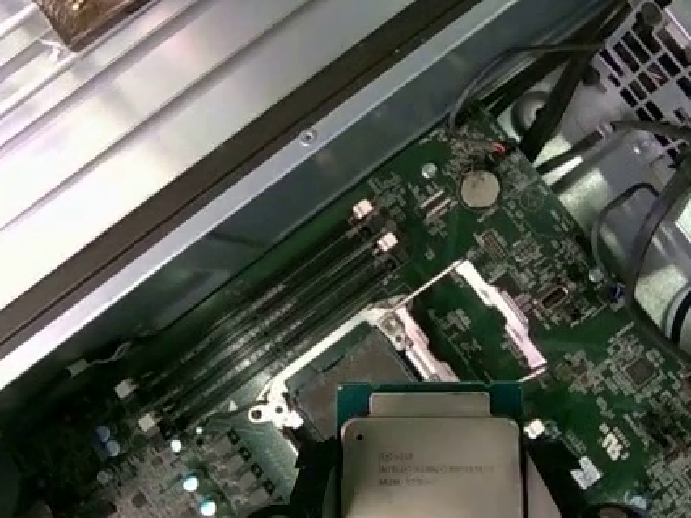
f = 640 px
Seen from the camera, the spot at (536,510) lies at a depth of 133 mm.
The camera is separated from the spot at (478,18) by 183 mm.
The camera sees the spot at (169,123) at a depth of 373 mm.
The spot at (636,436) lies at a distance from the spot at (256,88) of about 278 mm.
